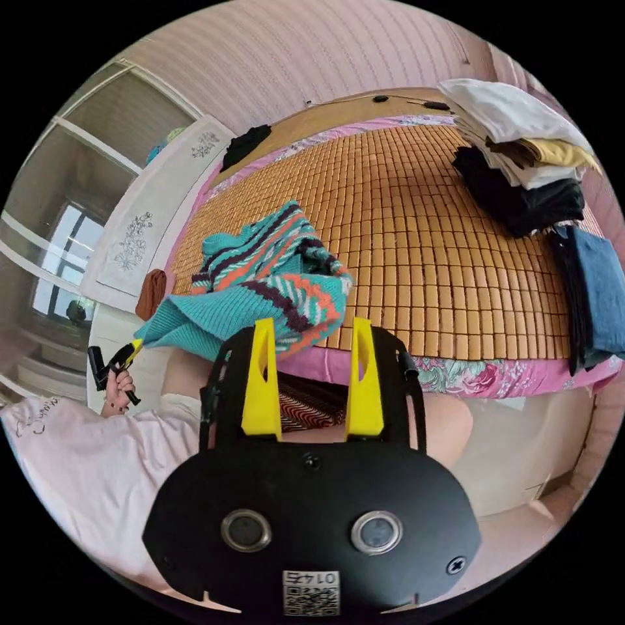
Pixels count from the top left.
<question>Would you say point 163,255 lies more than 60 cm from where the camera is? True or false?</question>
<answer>true</answer>
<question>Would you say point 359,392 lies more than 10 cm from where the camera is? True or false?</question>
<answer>false</answer>
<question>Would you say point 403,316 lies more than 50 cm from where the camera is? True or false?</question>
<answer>false</answer>
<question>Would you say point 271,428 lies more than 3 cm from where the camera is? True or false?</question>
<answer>true</answer>
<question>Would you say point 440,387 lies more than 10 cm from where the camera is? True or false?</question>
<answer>true</answer>
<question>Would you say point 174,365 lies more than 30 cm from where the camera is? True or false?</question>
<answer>true</answer>
